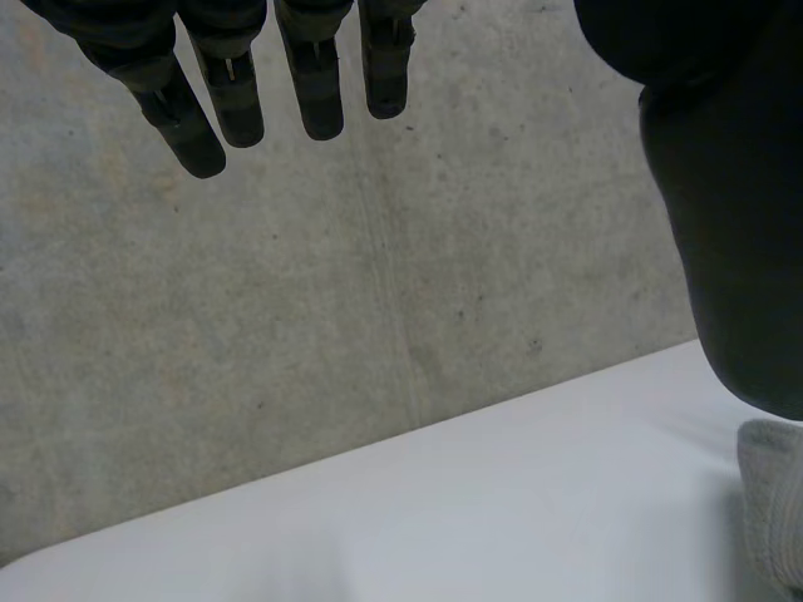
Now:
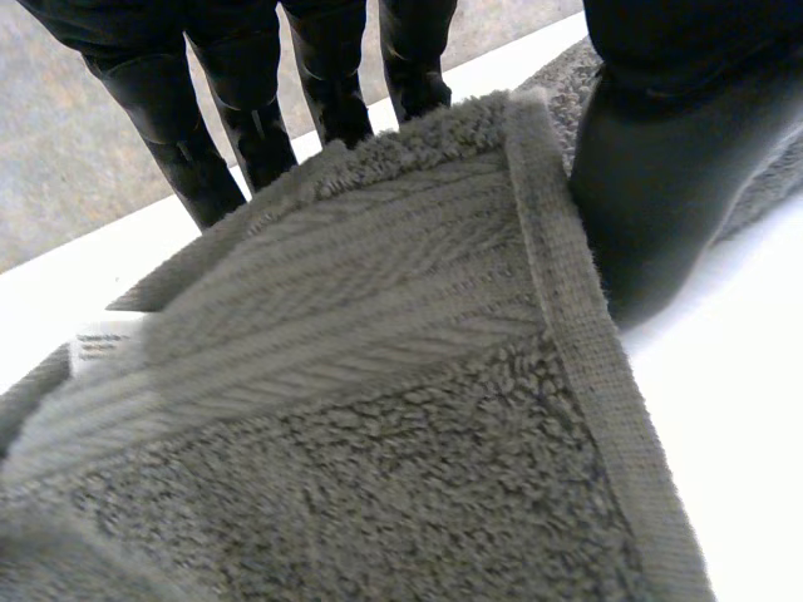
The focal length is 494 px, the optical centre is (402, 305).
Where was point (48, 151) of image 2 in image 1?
[142, 438]
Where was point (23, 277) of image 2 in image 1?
[76, 561]
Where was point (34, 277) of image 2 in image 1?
[85, 567]
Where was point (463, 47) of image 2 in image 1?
[538, 376]
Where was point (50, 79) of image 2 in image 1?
[165, 383]
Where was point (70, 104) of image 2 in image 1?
[174, 403]
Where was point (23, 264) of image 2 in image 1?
[84, 536]
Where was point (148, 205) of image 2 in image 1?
[212, 492]
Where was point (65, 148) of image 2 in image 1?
[157, 437]
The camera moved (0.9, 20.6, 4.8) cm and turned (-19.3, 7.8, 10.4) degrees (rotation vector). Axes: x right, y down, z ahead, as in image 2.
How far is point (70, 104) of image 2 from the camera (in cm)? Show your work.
Same point in image 1: (174, 403)
Lens distortion: small
With the camera's turn undone = (174, 403) rotated by (19.3, -7.8, -10.4) degrees = (101, 285)
Shift in y = 285 - 104 = 181 px
Pixels from centre = 285 - 305 = -20 px
Depth = (focal length * move down - pixels from centre * move ahead) / shift = (494 * 20.6 - (-20) * 4.8) / 181 = (10176.4 - (-96)) / 181 = 10272.4 / 181 = 56.8 cm
